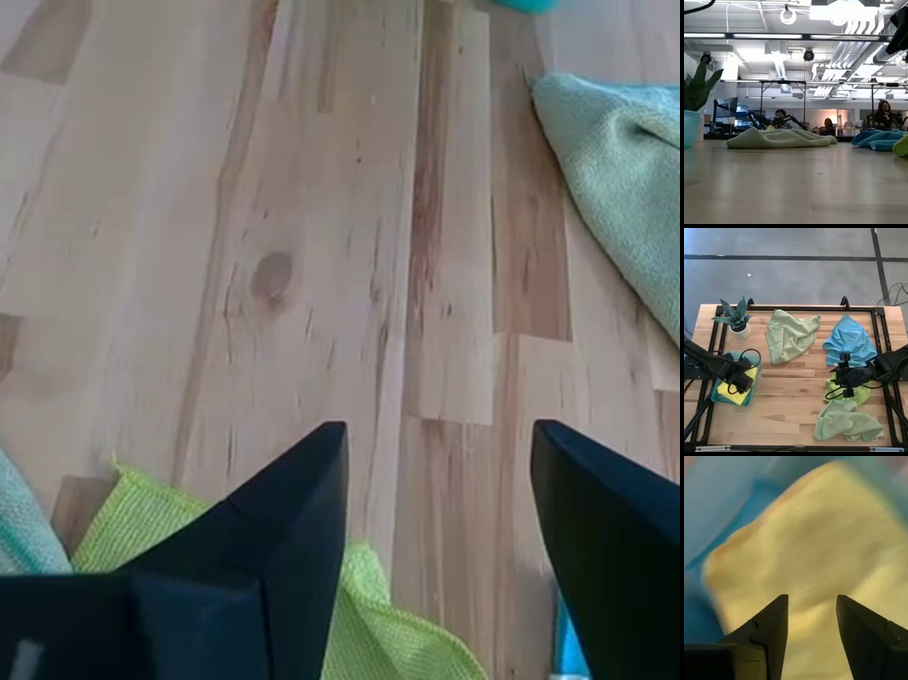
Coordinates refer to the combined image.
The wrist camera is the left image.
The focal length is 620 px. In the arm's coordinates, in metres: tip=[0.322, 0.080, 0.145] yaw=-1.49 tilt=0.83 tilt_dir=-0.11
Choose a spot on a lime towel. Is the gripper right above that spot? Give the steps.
Lime towel: at (144, 522)
Going straight down, the gripper lands at: (335, 551)
Offset right in the picture ≈ -0.074 m
Offset up in the picture ≈ 0.007 m
Picture right, in the arm's axes = (cos(yaw), sin(yaw)) = (cos(-1.49), sin(-1.49)) = (0.081, -0.997)
Picture up, in the arm's axes = (-sin(yaw), cos(yaw)) = (0.997, 0.081)
Move = offset right * picture right + offset up * picture up = -0.074 * (0.081, -0.997) + 0.007 * (0.997, 0.081) = (0.001, 0.074) m
Goal = tip + move = (0.322, 0.080) + (0.001, 0.074) = (0.323, 0.154) m
Length of the move = sqrt(0.001^2 + 0.074^2) = 0.074 m
Lined up (within 0.02 m)? 0.074 >= 0.02, so no
